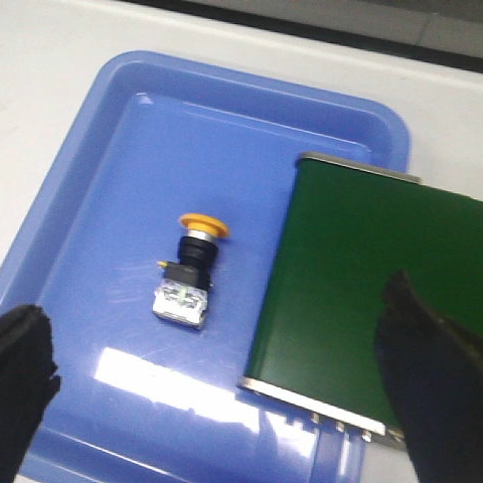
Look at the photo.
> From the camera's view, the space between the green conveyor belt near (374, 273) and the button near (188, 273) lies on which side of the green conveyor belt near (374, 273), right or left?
left
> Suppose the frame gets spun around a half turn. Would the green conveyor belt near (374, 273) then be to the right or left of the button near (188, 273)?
left
